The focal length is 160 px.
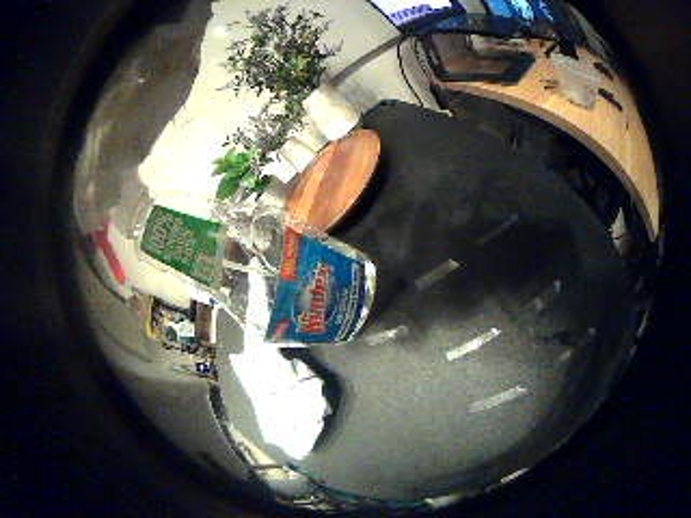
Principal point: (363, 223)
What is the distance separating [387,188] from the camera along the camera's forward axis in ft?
0.81

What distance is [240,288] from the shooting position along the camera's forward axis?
74 millimetres

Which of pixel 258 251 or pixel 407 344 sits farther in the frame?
pixel 407 344

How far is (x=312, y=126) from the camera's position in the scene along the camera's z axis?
0.48 m

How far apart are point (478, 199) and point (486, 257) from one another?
0.07 m

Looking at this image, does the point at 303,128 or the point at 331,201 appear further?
the point at 303,128

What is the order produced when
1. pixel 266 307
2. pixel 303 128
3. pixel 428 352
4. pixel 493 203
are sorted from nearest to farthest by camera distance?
pixel 266 307, pixel 428 352, pixel 493 203, pixel 303 128

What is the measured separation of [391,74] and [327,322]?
685mm

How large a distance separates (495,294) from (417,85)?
2.258 feet

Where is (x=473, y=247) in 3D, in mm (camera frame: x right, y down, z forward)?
(103, 27, 137)

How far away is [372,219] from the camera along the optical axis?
234 mm

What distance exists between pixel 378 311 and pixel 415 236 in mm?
95

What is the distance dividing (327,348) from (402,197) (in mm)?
231

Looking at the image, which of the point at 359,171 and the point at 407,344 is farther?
the point at 359,171

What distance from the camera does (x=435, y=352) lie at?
11.1 cm

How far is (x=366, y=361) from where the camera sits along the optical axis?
0.458ft

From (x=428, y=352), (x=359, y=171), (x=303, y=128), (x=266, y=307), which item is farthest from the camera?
(x=303, y=128)

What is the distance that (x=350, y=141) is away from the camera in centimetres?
32.1

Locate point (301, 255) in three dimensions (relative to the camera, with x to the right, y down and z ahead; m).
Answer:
(-0.046, 0.025, 0.104)

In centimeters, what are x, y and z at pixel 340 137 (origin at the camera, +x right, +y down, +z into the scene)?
(-6.7, -20.0, 36.5)

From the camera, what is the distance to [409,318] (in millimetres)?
141

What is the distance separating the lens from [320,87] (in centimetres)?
28.0

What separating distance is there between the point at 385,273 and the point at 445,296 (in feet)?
0.24
